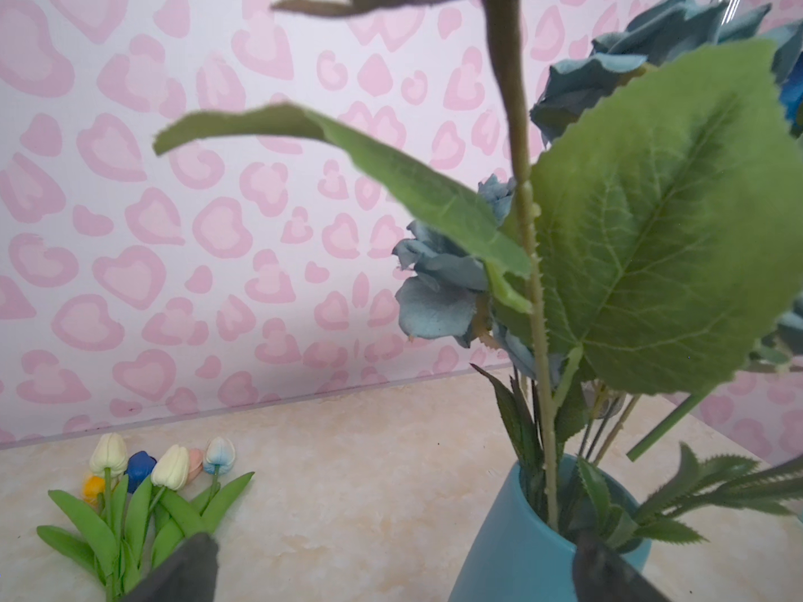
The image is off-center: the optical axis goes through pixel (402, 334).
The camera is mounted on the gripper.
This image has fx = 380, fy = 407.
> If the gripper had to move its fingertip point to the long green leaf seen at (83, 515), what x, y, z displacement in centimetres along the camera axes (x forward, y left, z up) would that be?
25.2, 27.9, -10.1
